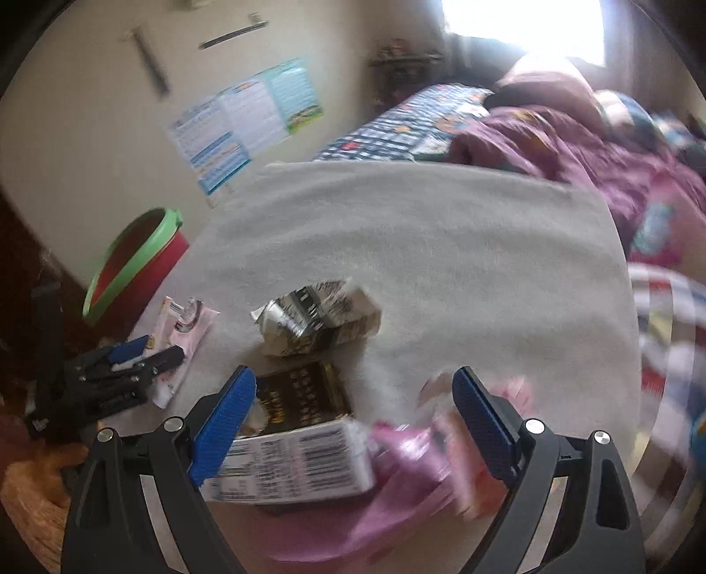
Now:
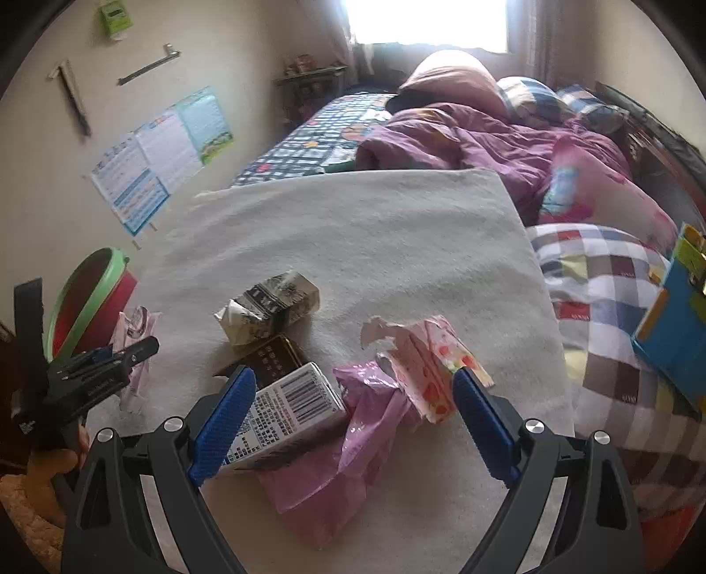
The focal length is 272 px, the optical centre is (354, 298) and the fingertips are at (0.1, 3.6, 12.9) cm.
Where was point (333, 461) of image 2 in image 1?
[340, 534]
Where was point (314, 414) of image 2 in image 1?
[330, 486]
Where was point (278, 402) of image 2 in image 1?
[290, 457]
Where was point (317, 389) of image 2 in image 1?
[341, 457]
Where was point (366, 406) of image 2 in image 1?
[397, 487]
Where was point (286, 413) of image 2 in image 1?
[297, 473]
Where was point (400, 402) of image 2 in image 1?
[438, 499]
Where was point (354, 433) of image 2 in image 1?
[372, 518]
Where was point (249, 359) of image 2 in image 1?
[276, 377]
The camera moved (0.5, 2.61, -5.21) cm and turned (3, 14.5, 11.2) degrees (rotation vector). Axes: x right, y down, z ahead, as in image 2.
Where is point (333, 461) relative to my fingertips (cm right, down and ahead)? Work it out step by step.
In image 1: (340, 534)
Lens distortion: too large to triangulate
Depth by eye ≈ 14.2 cm
Right of the camera ≈ -1.2 cm
Down from the camera ≈ 9.9 cm
From the fingertips = (right, down, depth) − fingertips = (-1.2, 9.9, 14.2) − (0.1, 3.6, 12.9) = (-1.3, 6.3, 1.3) cm
Is that point where the fingertips would close? no
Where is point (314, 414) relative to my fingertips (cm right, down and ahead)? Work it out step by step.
In image 1: (330, 486)
Lens distortion: too large to triangulate
Depth by eye ≈ 14.5 cm
Right of the camera ≈ -2.3 cm
Down from the camera ≈ 6.7 cm
From the fingertips = (right, down, depth) − fingertips = (-2.3, 6.7, 14.5) − (0.1, 3.6, 12.9) = (-2.4, 3.1, 1.6) cm
Is that point where the fingertips would close? no
